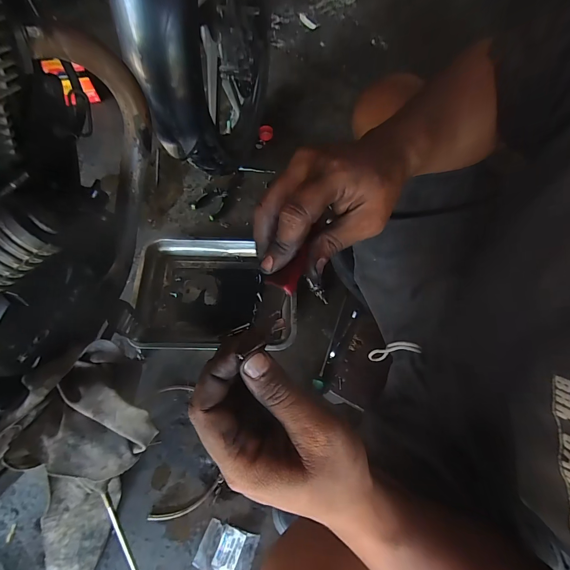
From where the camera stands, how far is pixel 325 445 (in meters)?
0.171

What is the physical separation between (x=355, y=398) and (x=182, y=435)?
0.340m

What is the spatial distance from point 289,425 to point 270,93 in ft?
3.408

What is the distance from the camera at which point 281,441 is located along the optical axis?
0.176 m

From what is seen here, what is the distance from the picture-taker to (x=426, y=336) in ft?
1.272

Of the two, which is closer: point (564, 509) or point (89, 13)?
point (564, 509)

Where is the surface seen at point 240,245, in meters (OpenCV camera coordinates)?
(-0.106, -0.093, 0.762)

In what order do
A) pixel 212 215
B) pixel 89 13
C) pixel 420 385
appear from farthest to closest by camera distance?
pixel 89 13
pixel 212 215
pixel 420 385

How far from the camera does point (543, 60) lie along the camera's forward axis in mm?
261

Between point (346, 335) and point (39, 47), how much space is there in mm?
636

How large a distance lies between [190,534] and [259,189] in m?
0.753

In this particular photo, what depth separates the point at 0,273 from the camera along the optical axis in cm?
14.1

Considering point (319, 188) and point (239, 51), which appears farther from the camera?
point (239, 51)

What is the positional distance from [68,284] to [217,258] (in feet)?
1.450

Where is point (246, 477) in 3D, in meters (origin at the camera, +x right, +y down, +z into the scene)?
(-0.020, 0.099, 0.167)

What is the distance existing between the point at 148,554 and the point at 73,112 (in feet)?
2.198

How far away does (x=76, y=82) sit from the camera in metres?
0.373

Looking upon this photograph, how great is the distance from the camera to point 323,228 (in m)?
0.233

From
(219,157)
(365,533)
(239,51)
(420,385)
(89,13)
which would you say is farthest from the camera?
(89,13)

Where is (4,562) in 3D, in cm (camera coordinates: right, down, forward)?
(-46.4, 45.8, 53.4)

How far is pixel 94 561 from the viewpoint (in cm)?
52.4

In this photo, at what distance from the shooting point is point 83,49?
1.054ft

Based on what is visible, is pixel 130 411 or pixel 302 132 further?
pixel 302 132
